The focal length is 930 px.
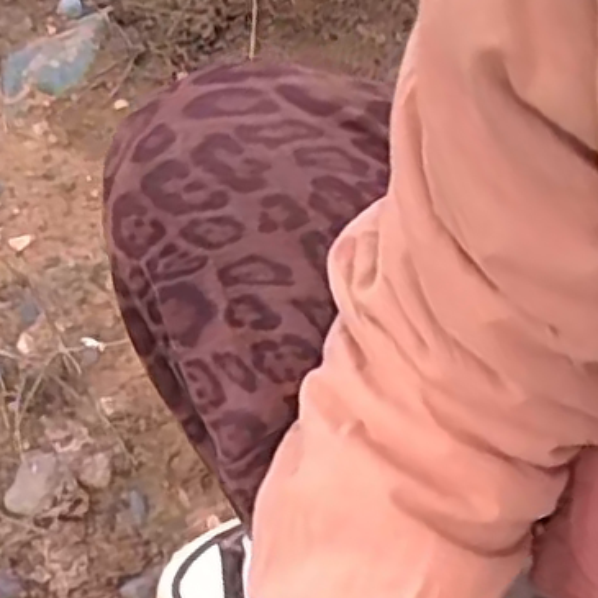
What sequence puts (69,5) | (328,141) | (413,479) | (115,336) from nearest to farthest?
(413,479) < (328,141) < (115,336) < (69,5)

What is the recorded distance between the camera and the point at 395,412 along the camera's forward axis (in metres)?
0.347

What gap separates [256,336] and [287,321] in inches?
0.59

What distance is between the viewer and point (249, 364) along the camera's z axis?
1.289 feet

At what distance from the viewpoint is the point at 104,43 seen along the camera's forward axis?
928 mm

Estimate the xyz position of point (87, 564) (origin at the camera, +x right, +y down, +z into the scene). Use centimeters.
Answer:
(-15.7, 19.7, 69.3)

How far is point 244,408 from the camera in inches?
15.75

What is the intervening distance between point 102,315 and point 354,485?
48.0 centimetres

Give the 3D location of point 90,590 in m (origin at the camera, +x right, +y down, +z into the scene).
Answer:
(-0.153, 0.213, 0.684)

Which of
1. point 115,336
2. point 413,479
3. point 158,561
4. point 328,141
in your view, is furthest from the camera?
point 115,336

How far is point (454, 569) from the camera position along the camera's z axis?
349 mm

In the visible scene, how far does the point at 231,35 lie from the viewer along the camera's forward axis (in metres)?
0.947

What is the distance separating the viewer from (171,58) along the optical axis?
0.918 metres

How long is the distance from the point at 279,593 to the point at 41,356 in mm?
454

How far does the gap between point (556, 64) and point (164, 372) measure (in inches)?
11.91

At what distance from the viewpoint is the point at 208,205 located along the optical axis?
0.369 metres

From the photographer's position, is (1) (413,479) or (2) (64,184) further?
(2) (64,184)

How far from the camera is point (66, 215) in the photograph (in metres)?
0.830

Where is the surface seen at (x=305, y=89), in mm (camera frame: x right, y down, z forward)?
(3, -88, 387)

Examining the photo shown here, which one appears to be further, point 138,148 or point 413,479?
point 138,148

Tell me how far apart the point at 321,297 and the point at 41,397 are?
1.427 feet

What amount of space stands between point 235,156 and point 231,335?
75 millimetres

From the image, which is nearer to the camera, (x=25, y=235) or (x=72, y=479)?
(x=72, y=479)
